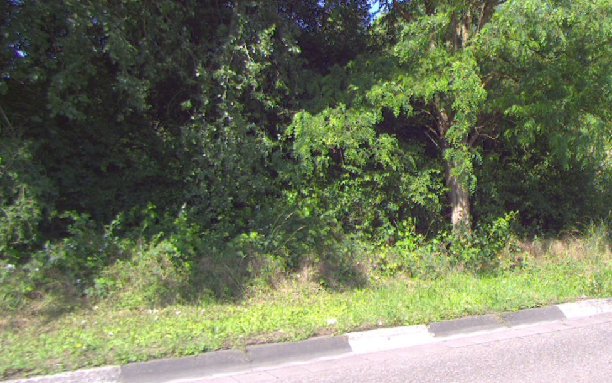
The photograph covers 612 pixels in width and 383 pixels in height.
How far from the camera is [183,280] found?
29.1 ft

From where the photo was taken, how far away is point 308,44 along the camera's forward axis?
1725cm

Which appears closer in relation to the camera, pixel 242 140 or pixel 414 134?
pixel 242 140

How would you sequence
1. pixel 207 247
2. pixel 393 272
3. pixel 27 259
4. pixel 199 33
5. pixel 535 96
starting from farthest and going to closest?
pixel 199 33 > pixel 535 96 > pixel 393 272 > pixel 207 247 > pixel 27 259

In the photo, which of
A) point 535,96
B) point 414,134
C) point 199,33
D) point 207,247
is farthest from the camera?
point 414,134

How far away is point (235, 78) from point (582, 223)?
27.2 ft

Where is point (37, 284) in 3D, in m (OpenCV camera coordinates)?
(-3.33, 1.10, 8.23)

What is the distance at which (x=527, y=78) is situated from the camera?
38.9ft

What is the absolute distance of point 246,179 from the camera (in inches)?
462

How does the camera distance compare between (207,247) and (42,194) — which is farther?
(42,194)

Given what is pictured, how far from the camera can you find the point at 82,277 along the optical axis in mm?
8515

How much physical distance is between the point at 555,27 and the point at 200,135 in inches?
245

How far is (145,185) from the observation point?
12334mm

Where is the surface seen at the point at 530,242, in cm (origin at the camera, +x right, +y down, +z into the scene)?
(457, 100, 1219)

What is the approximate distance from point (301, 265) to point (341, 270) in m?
0.68

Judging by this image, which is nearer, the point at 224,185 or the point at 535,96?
the point at 224,185

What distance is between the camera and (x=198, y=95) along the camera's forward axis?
11.2 metres

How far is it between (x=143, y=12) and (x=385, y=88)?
4420 millimetres

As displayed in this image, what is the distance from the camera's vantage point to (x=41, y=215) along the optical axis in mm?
10317

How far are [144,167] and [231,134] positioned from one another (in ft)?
6.43

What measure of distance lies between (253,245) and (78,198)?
3.67 meters

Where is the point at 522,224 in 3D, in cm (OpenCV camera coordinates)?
(489, 72, 1350)

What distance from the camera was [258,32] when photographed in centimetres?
1124
